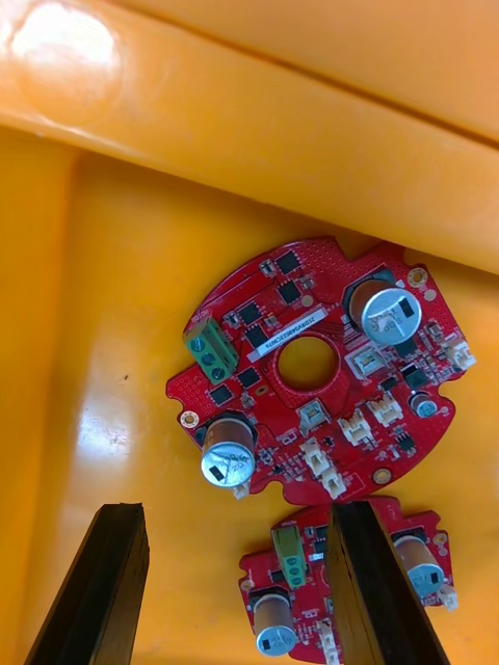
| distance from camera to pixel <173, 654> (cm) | 19.9 |
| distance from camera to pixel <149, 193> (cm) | 11.1 |
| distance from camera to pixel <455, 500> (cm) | 17.1 |
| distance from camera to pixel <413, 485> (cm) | 16.5 |
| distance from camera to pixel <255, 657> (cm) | 20.7 |
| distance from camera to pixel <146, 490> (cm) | 15.4 |
